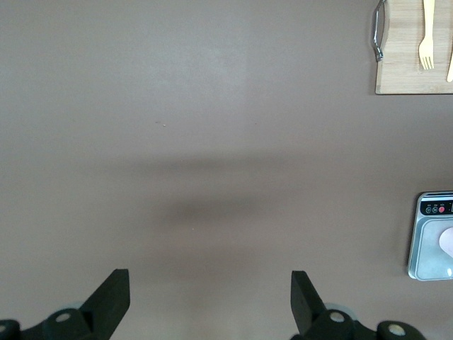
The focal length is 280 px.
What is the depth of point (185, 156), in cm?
53.2
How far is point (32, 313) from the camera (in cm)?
58.4
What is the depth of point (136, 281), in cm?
58.4
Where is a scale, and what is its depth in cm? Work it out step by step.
Position in the image: (427, 241)
Edges: (430, 192), (430, 280)
Size in the image = 280 - 192 = 88 px
Real size ≈ 19.6 cm
Depth = focal length * real size / size in the image = 280 * 19.6 / 88 = 62.4 cm
